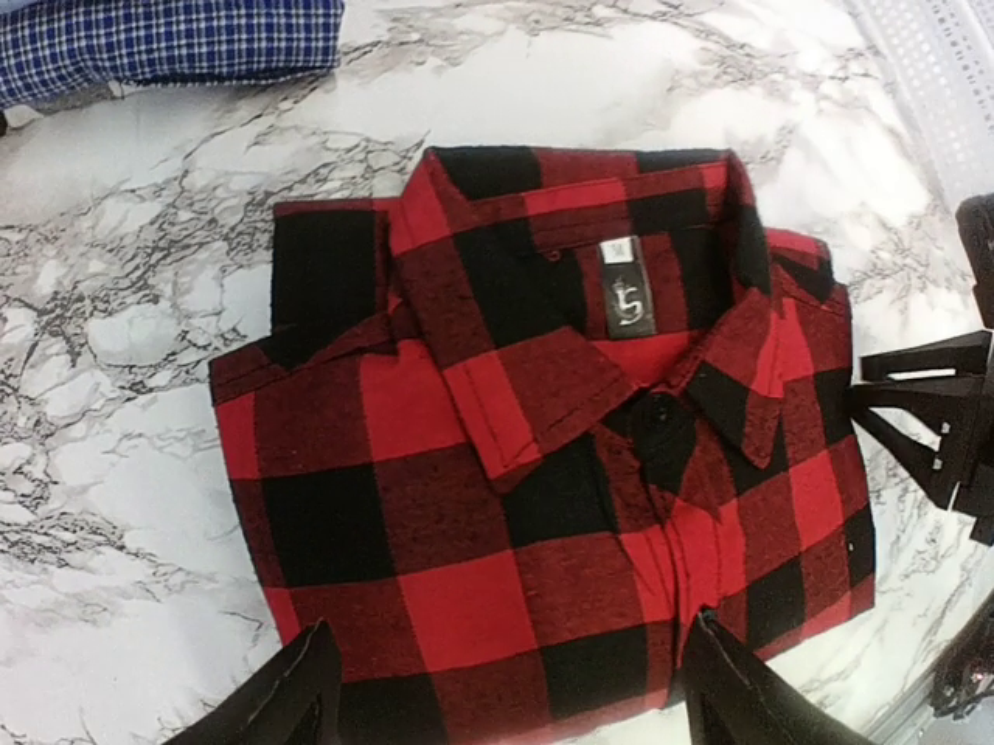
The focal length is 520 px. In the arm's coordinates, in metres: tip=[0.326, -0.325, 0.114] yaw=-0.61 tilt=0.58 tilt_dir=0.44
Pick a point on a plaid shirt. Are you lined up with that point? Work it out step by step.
Plaid shirt: at (508, 497)
Spot straight below the gripper: (444, 564)
Offset right in the picture ≈ 0.021 m
Offset up in the picture ≈ 0.021 m
Picture right, in the arm's axes = (cos(yaw), sin(yaw)) = (cos(-0.61), sin(-0.61)) = (0.820, -0.573)
Picture up, in the arm's axes = (-sin(yaw), cos(yaw)) = (0.573, 0.820)
Move = offset right · picture right + offset up · picture up = 0.021 · (0.820, -0.573) + 0.021 · (0.573, 0.820) = (0.029, 0.005) m
New position = tip + move = (0.326, -0.325) + (0.029, 0.005) = (0.355, -0.320) m
Length of the move = √(0.029² + 0.005²) = 0.029 m
Lined up (within 0.02 m)? 0.029 ≥ 0.02, so no
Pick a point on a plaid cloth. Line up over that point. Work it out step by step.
Plaid cloth: at (135, 34)
Spot straight below the gripper: (444, 564)
Offset right in the picture ≈ -0.113 m
Offset up in the picture ≈ 0.174 m
Picture right, in the arm's axes = (cos(yaw), sin(yaw)) = (cos(-0.61), sin(-0.61)) = (0.820, -0.573)
Picture up, in the arm's axes = (-sin(yaw), cos(yaw)) = (0.573, 0.820)
Move = offset right · picture right + offset up · picture up = -0.113 · (0.820, -0.573) + 0.174 · (0.573, 0.820) = (0.007, 0.207) m
New position = tip + move = (0.326, -0.325) + (0.007, 0.207) = (0.333, -0.118) m
Length of the move = √(0.007² + 0.207²) = 0.207 m
Lined up before the move (within 0.02 m)? 0.207 ≥ 0.02, so no
